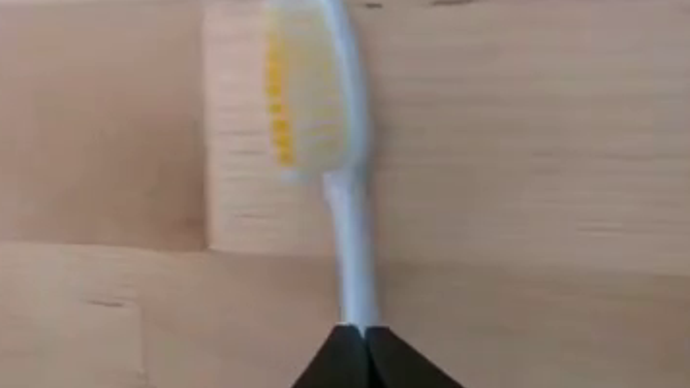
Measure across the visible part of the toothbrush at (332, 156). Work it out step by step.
Physical size ≈ 1.6 cm
Edge pixels: (280, 163), (369, 152)
Apparent size = √((369 - 280)² + (163 - 152)²) = 90 px
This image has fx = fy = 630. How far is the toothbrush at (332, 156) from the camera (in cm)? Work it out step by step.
Depth = focal length · physical size / apparent size = 630 · 1.6 / 90 = 11.2 cm
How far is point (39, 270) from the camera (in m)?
0.13
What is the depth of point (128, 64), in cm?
11.7
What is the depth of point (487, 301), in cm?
11.4
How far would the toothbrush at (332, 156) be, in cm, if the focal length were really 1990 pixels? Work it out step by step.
Depth = focal length · physical size / apparent size = 1990 · 1.6 / 90 = 35.4 cm
